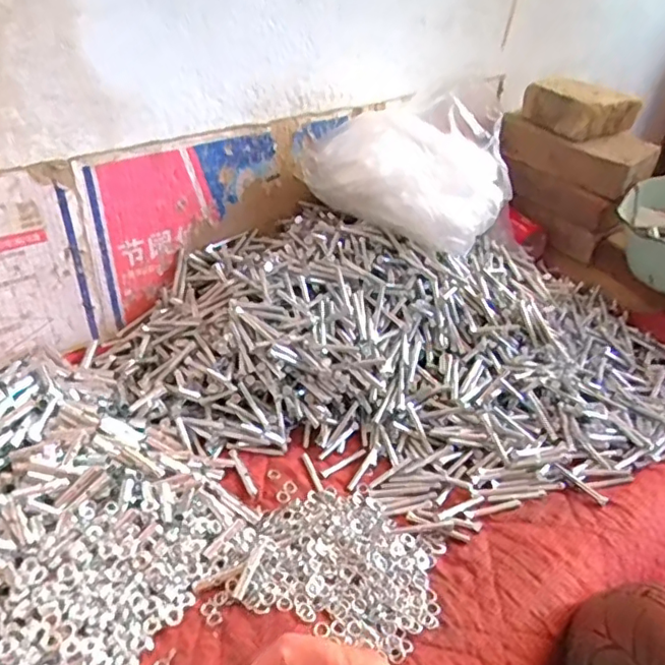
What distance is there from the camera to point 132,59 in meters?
0.56

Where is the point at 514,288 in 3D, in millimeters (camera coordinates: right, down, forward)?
(219, -53, 710)

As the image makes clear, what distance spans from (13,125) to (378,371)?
410mm

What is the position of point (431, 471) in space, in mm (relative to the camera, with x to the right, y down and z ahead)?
(98, 137, 579)

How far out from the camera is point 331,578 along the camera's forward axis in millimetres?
475

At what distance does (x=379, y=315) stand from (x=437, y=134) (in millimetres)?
207

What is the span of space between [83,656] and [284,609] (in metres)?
0.14

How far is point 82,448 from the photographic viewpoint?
1.740 ft

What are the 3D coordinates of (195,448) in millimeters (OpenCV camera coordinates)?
(-134, 114, 576)

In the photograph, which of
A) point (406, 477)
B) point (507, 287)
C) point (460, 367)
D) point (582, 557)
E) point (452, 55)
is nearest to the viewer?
point (582, 557)

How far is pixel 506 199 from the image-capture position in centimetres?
72.4

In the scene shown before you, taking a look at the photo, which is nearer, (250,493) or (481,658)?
(481,658)

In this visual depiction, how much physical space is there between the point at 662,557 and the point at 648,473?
0.09m

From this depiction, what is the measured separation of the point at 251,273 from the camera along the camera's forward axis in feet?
2.11

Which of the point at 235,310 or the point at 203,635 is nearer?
the point at 203,635

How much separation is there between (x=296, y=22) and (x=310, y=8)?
26 millimetres

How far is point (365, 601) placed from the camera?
460 mm

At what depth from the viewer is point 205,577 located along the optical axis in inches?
18.69

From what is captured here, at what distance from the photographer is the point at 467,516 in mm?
537

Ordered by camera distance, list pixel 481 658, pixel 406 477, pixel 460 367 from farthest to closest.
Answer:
pixel 460 367 > pixel 406 477 > pixel 481 658

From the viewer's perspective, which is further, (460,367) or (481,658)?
(460,367)

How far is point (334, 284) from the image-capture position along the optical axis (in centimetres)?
65.0

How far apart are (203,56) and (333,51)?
0.557 feet
